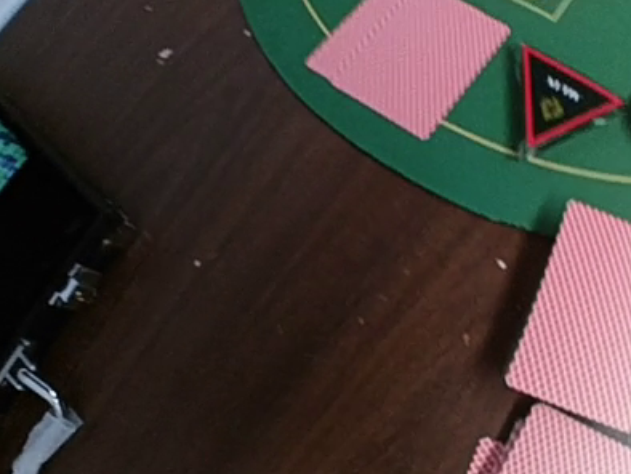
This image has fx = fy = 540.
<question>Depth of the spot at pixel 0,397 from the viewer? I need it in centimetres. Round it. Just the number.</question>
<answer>26</answer>
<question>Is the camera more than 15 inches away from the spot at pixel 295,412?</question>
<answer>No.</answer>
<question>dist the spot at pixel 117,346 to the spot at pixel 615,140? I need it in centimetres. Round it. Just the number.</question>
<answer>28</answer>
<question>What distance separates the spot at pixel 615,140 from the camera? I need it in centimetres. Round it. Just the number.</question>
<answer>25</answer>
